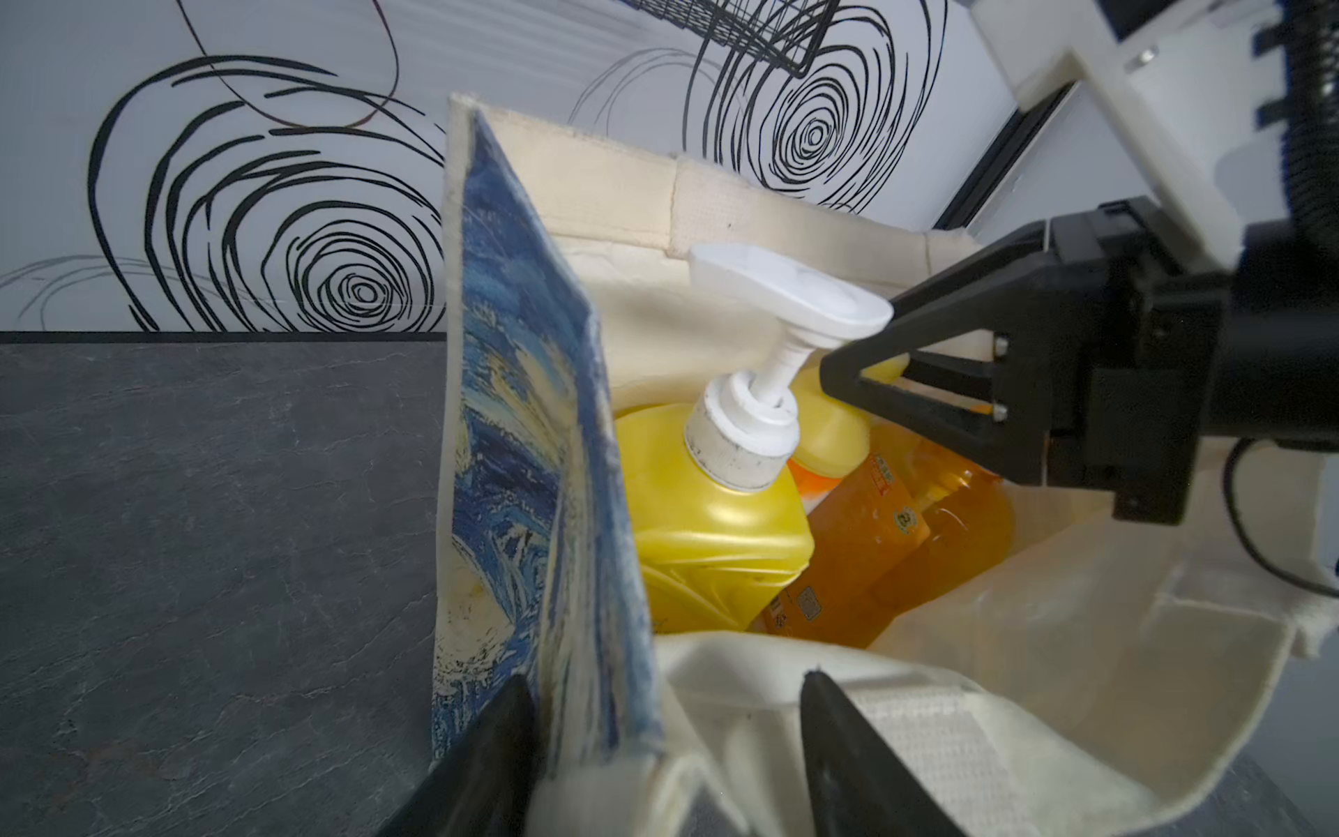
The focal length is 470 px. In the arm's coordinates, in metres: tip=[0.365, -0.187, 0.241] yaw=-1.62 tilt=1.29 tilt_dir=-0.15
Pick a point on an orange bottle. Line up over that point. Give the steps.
Orange bottle: at (927, 536)
Where the gripper would land: below the picture
Gap right in the picture ~ 0.173 m
Gap up in the picture ~ 0.110 m
Picture right, in the arm's axes = (cos(yaw), sin(yaw)) = (cos(-1.62), sin(-1.62)) = (-0.049, -0.999)
Picture up, in the arm's axes = (-sin(yaw), cos(yaw)) = (0.999, -0.049)
Move = gap right * picture right + gap up * picture up = 0.173 * (-0.049, -0.999) + 0.110 * (0.999, -0.049) = (0.101, -0.178) m
Target = tip + move = (0.365, -0.187) + (0.101, -0.178) = (0.466, -0.365) m
Distance to move = sqrt(0.101**2 + (-0.178)**2) = 0.205 m
Lined up before moving (within 0.02 m)? 0.205 >= 0.02, so no
